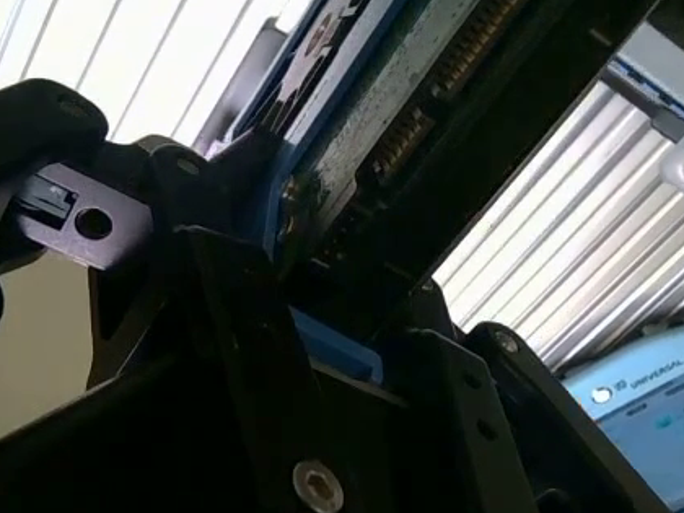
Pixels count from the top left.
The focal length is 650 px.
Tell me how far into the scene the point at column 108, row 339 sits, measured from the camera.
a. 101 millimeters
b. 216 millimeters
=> a.
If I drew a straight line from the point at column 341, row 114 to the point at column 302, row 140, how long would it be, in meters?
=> 0.010 meters
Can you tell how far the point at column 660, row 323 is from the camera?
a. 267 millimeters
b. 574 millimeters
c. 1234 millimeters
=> b.
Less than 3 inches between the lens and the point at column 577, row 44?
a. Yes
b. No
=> b.
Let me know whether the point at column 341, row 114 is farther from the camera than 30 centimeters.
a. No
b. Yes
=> a.
